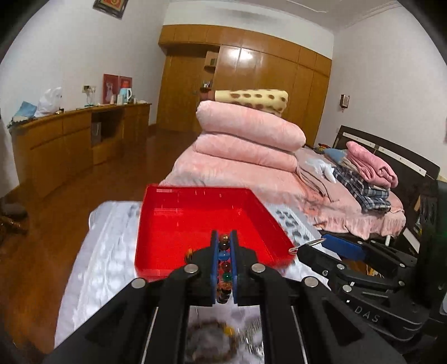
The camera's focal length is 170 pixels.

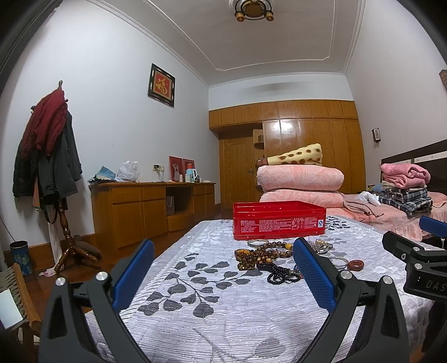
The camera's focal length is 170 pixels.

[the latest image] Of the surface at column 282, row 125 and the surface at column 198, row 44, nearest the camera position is the surface at column 198, row 44.
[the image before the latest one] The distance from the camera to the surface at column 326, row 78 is 8 ft.
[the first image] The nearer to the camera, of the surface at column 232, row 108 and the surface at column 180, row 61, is the surface at column 232, row 108.
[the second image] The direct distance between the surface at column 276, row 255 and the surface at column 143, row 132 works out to 8 ft.
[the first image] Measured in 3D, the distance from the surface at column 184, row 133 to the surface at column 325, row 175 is 10 ft.
